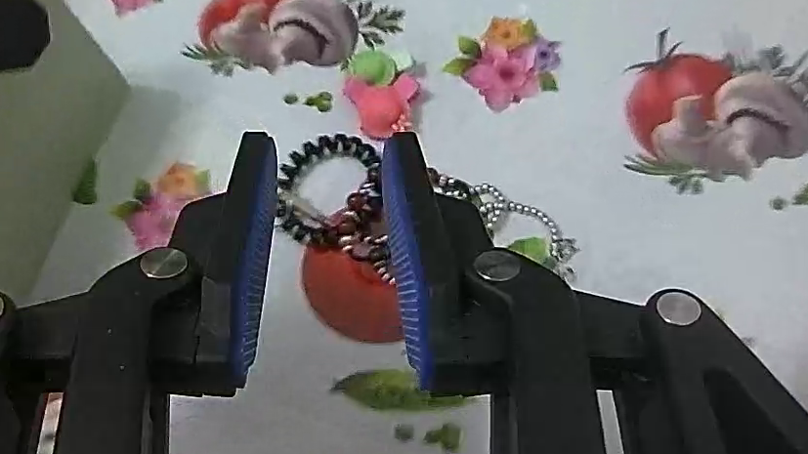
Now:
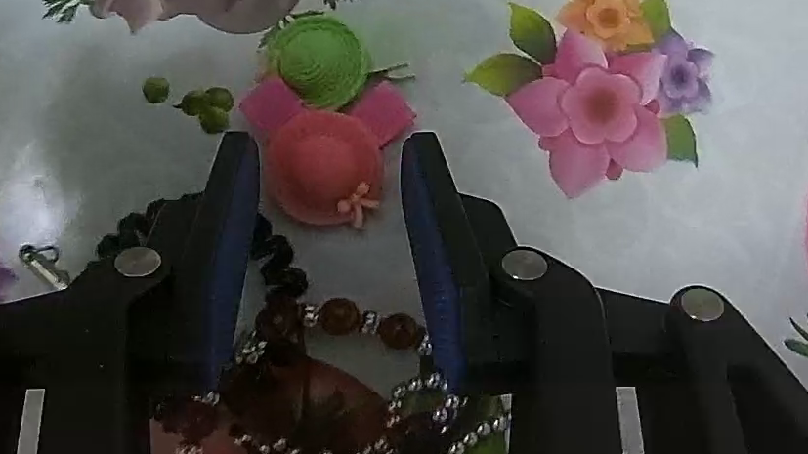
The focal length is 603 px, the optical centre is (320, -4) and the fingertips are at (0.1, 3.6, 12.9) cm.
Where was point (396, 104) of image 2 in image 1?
[411, 82]
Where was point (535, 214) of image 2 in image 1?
[481, 123]
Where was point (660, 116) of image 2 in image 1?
[536, 73]
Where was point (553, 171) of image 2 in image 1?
[487, 103]
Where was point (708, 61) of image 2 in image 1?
[559, 46]
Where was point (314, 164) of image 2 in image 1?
[379, 111]
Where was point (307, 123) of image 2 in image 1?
[372, 96]
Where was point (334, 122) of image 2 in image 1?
[384, 93]
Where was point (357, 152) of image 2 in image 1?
[397, 104]
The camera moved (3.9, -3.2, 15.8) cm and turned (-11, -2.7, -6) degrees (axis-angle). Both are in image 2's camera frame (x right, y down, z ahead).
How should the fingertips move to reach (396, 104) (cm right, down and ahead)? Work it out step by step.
Match in image 1: (411, 82)
Lens distortion: small
Corrected for the turn = (411, 82) rotated by (11, 2.7, 6) degrees = (436, -23)
Shift in y = -23 − 104 = -127 px
Pixels from centre = -23 − (-4) = -19 px
Depth = (focal length × move down − pixels from centre × move ahead) ÷ shift = (603 × (-3.2) − (-19) × 15.8) ÷ (-127) = (-1929.6 − (-300.2)) ÷ (-127) = -1629.4 ÷ (-127) = 12.8 cm
Right of the camera = (x − centre x) × depth ÷ focal length = (396 − 320) × 12.8 ÷ 603 = 1.6 cm
Down from the camera = (y − centre y) × depth ÷ focal length = (104 − (-4)) × 12.8 ÷ 603 = 2.3 cm
Offset = (right, down, depth) − fingertips = (1.6, 2.3, 12.8) − (0.1, 3.6, 12.9) = (1.5, -1.3, -0.1) cm
Between the fingers? maybe
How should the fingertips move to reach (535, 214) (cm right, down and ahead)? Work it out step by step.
Match in image 1: (481, 123)
Lens distortion: large, but it has little effect on this depth
Corrected for the turn = (481, 123) rotated by (11, 2.7, 6) degrees = (500, 24)
Shift in y = 24 − 214 = -190 px
Pixels from centre = 24 − (-4) = 28 px
Depth = (focal length × move down − pixels from centre × move ahead) ÷ shift = (603 × (-3.2) − 28 × 15.8) ÷ (-190) = (-1929.6 − 442.4) ÷ (-190) = -2372 ÷ (-190) = 12.5 cm
Right of the camera ≈ 4.9 cm
Down from the camera ≈ 5.0 cm
Offset = (right, down, depth) − fingertips = (4.9, 5.0, 12.5) − (0.1, 3.6, 12.9) = (4.8, 1.4, -0.4) cm
Between the fingers? maybe
